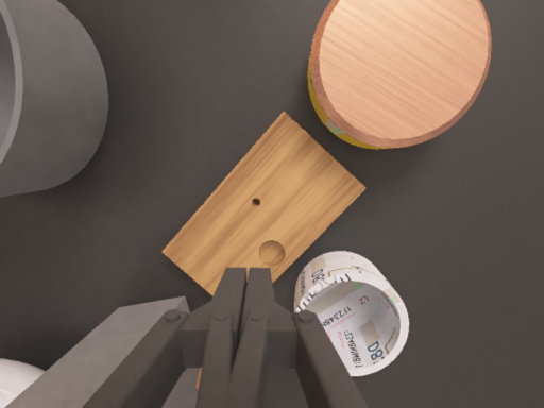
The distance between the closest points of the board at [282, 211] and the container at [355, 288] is 1 cm.
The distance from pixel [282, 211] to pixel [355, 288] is 7 cm.
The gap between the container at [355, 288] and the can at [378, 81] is 7 cm.
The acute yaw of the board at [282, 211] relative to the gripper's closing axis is 48°.
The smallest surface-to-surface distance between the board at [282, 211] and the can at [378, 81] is 1 cm.
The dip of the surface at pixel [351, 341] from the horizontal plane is 88°.
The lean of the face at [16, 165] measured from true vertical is 1°.
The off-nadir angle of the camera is 10°.
